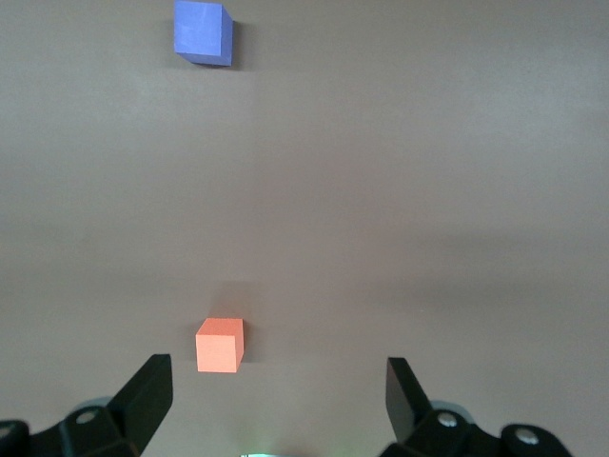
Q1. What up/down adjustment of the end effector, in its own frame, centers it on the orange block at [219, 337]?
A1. 14.7 cm down

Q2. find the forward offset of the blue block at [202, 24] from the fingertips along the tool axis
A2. ~32.6 cm

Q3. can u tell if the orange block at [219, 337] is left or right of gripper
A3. left

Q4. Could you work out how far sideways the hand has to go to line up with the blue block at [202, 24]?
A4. 11.6 cm to the left

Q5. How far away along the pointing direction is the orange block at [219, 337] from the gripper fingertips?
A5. ~37.7 cm

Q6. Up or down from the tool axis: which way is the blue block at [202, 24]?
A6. up

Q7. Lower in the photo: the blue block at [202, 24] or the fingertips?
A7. the fingertips

